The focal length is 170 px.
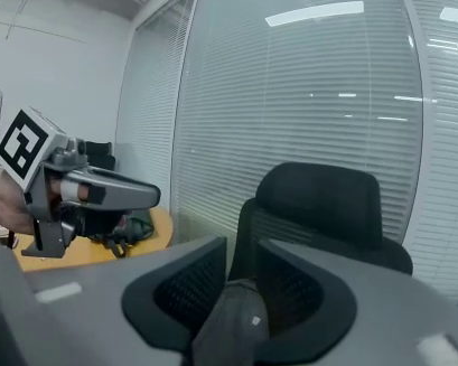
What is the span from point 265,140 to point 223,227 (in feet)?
1.418

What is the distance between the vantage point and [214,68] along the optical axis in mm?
701

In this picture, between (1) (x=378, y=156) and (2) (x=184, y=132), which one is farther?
(2) (x=184, y=132)

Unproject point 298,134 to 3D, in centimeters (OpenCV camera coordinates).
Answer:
(23.6, -16.0, 52.7)

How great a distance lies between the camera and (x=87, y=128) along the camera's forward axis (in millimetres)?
1412

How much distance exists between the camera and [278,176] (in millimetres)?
480

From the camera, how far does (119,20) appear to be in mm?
1225

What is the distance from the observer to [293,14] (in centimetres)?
44.1

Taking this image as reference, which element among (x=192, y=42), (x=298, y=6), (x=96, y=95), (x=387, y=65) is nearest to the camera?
(x=387, y=65)

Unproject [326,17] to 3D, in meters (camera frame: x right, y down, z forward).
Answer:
(0.351, -0.593, 0.377)

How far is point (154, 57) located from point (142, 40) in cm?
44.5

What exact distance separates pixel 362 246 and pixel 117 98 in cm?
216.2

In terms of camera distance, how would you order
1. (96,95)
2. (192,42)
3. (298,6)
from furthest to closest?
(96,95) → (192,42) → (298,6)

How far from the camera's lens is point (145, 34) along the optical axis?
44.21 inches

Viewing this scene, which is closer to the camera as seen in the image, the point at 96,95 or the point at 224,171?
the point at 224,171

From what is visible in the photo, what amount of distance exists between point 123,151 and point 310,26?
161.5 cm

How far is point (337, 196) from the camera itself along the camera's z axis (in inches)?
14.59

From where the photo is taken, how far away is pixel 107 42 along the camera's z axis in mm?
1249

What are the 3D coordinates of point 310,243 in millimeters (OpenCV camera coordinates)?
(228, 177, 443)

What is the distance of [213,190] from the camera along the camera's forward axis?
78.4 centimetres

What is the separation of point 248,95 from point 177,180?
596mm

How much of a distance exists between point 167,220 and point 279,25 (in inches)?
42.18

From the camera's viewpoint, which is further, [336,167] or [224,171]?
[224,171]
